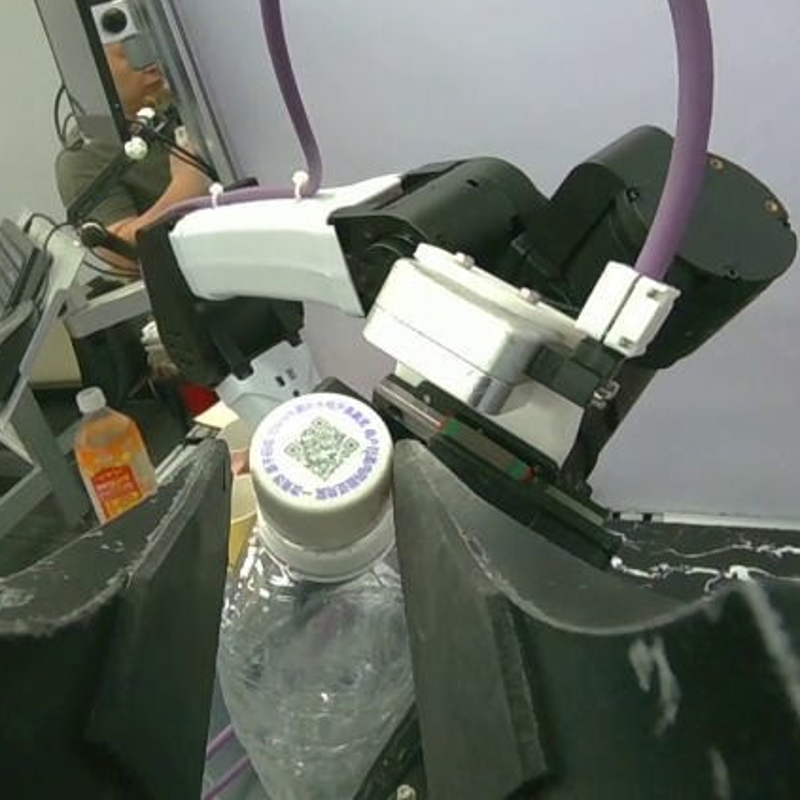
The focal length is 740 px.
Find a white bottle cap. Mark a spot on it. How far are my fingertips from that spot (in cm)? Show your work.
Where the fingertips would meet: pixel (305, 450), depth: about 14.9 cm
White bottle cap: pixel (320, 449), depth: about 14.8 cm
Ahead = object depth - fingertip depth = 14.8 - 14.9 = -0.1 cm
Right of the fingertips: about 0.3 cm
Down from the fingertips: about 0.0 cm
Straight-line distance = sqrt(ahead^2 + right^2 + down^2) = sqrt((-0.1)^2 + 0.3^2 + 0.0^2) = 0.3 cm
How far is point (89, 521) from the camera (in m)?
2.537
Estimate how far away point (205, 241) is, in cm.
45.5
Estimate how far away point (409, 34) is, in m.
0.657
